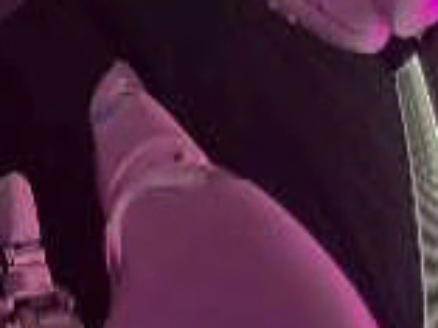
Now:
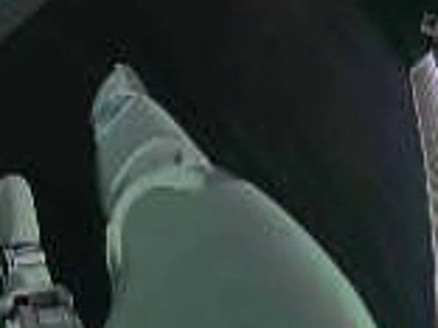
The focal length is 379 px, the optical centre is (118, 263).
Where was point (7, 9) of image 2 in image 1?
out of view
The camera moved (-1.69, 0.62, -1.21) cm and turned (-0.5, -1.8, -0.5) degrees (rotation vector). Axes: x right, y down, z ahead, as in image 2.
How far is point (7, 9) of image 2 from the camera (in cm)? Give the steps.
Match in image 1: out of view, so can't triangulate
Depth: about 33.2 cm
